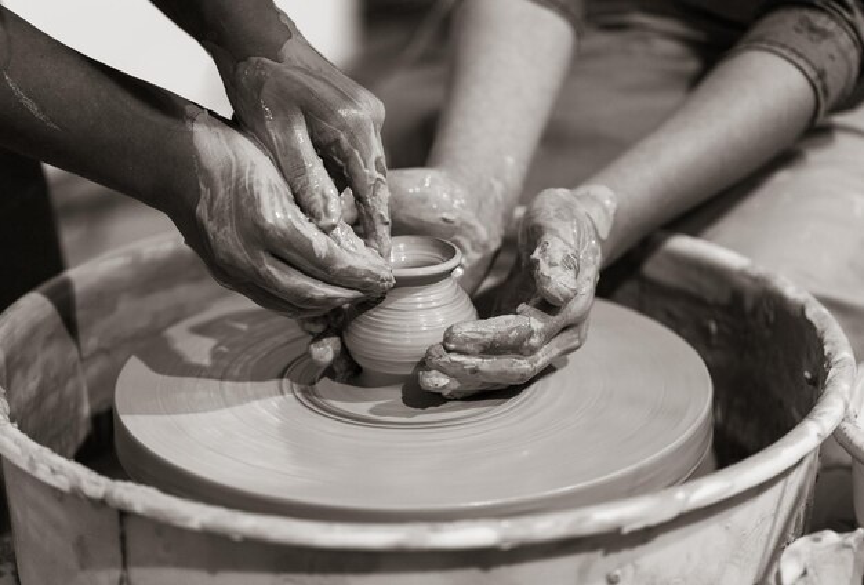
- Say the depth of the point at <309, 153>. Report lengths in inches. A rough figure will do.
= 31
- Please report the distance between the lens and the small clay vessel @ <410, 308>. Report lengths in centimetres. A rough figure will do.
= 83
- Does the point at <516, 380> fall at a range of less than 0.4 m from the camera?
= no
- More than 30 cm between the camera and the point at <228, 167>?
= yes
